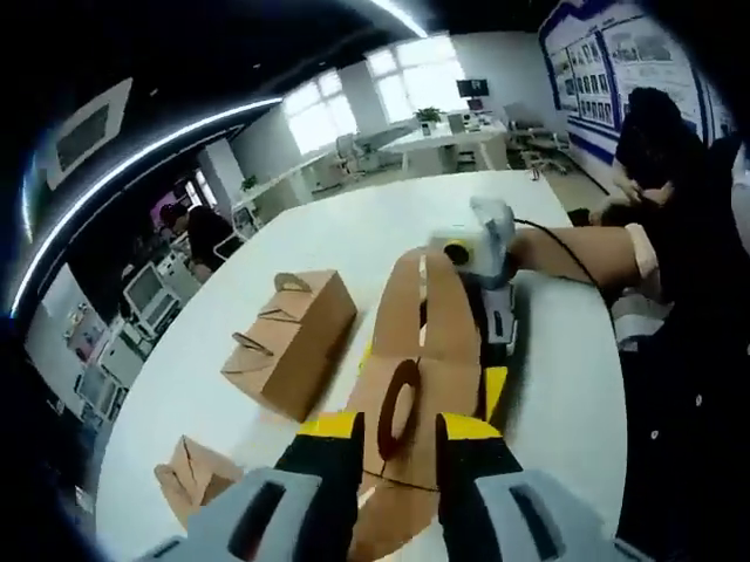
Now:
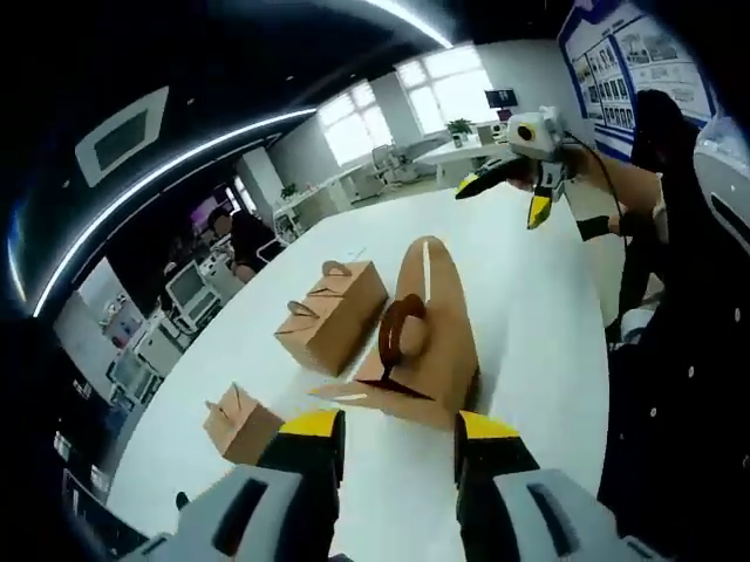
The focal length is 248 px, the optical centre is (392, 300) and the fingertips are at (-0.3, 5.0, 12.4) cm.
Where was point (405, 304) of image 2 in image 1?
[398, 376]
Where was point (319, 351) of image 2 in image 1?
[278, 396]
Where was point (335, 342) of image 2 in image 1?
[297, 380]
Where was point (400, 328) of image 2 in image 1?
[392, 406]
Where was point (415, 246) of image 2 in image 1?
[403, 268]
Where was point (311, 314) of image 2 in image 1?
[262, 349]
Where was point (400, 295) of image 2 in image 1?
[386, 348]
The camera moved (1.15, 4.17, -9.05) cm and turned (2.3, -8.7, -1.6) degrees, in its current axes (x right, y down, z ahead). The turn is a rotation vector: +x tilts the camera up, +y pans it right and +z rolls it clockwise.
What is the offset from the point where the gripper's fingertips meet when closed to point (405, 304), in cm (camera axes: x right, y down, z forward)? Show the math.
In image 1: (398, 376)
Lens distortion: small
Without the rotation = (398, 376) rotated by (-2.3, 8.7, 1.6) degrees = (434, 389)
Shift in y = 389 - 304 = 85 px
Pixels from centre = 389 - 300 = 89 px
Depth = (focal length * move down - pixels from centre * move ahead) / shift = (248 * 4.17 - 89 * (-9.05)) / 85 = (1034.16 - (-805.45)) / 85 = 1839.61 / 85 = 21.6 cm
Right of the camera = (x - centre x) * depth / focal length = (405 - 392) * 21.6 / 248 = 1.1 cm
Down from the camera = (y - centre y) * depth / focal length = (304 - 300) * 21.6 / 248 = 0.3 cm
From the fingertips = (right, down, depth) - fingertips = (1.1, 0.3, 21.6) - (-0.3, 5.0, 12.4) = (1.4, -4.7, 9.2) cm
Between the fingers? no
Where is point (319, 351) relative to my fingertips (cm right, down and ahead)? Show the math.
In image 1: (278, 396)
Lens distortion: too large to triangulate
Depth: about 33.2 cm
Right of the camera: about -10.3 cm
Down from the camera: about 7.2 cm
From the fingertips = (right, down, depth) - fingertips = (-10.3, 7.2, 33.2) - (-0.3, 5.0, 12.4) = (-10.0, 2.2, 20.8) cm
Between the fingers? no
